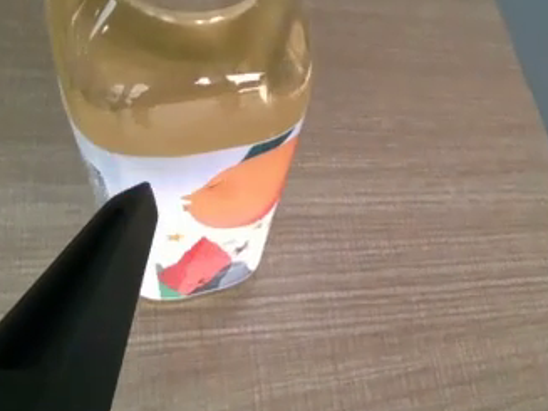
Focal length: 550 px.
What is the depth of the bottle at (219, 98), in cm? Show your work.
Physical size ≈ 5.7 cm
Endpoints: (70, 123), (310, 83)
Size in pixels = √((310 − 70)² + (123 − 83)²) = 243 px
Distance from the camera = focal length × physical size / size in pixels = 550 × 5.7 / 243 = 12.9 cm
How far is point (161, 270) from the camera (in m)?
0.192
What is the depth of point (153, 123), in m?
0.119
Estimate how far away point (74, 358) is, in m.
0.078
